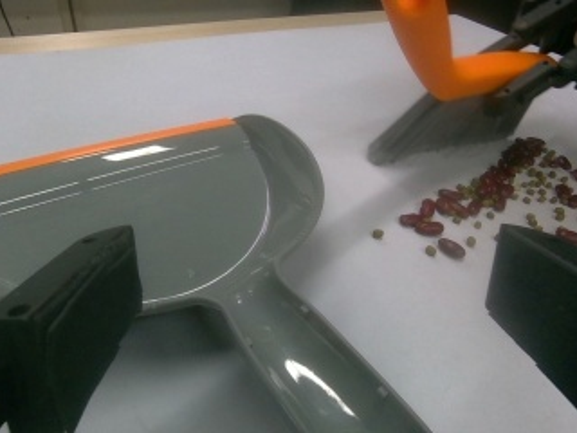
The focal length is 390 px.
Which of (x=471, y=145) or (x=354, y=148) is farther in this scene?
(x=471, y=145)

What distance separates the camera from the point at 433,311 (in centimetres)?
18.5

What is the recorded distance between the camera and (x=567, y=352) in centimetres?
7.1

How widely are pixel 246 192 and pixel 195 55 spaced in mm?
205

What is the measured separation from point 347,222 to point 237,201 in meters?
0.062

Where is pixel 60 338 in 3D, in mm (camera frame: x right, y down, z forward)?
(-36, 19, 61)

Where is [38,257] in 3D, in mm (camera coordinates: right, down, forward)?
(-109, 18, 166)

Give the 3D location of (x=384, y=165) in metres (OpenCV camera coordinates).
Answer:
(0.066, -0.035, 0.272)

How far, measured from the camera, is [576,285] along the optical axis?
0.068m

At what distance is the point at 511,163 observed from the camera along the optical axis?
30.0 centimetres

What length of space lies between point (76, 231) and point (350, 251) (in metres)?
0.135

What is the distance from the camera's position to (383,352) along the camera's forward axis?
164 mm

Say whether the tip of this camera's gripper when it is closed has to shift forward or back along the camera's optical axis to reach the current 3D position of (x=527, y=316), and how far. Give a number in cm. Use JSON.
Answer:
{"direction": "back", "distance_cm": 3.4}

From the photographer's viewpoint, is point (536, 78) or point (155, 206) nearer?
point (155, 206)

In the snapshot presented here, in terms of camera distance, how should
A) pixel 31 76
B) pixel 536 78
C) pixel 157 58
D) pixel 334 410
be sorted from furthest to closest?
1. pixel 157 58
2. pixel 31 76
3. pixel 536 78
4. pixel 334 410

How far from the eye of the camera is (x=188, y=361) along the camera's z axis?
147 mm

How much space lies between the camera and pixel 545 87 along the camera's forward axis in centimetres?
24.7

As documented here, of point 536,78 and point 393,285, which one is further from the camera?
point 536,78

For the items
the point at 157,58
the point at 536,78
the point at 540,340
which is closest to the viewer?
the point at 540,340

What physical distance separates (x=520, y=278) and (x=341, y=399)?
0.059 m

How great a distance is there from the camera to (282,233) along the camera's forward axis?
7.76 inches

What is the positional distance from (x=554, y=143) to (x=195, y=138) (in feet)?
0.991

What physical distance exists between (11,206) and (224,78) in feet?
0.669

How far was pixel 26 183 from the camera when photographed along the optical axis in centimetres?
19.4

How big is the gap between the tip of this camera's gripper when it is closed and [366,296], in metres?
0.083

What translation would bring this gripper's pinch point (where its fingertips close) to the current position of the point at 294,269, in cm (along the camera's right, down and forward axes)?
(-0.3, 1.8, 7.5)

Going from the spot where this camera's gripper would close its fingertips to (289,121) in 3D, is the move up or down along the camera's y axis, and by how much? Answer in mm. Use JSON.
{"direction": "up", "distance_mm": 79}
